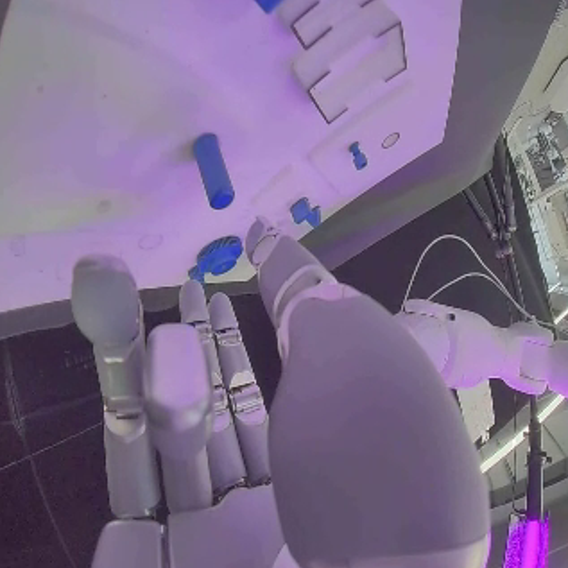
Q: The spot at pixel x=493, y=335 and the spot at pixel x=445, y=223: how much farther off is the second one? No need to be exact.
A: 33 cm
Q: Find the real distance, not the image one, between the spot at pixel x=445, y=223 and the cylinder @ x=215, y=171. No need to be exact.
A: 75 cm
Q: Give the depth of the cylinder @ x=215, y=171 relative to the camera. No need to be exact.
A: 14 cm
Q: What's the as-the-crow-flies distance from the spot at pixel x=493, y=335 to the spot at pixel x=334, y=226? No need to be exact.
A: 33 cm
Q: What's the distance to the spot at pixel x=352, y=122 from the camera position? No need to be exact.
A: 20 cm
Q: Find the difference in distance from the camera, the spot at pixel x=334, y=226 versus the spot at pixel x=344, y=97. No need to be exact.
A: 30 cm
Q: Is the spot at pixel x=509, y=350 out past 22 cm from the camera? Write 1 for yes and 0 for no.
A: 1
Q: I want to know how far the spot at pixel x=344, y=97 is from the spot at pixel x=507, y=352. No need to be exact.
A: 45 cm
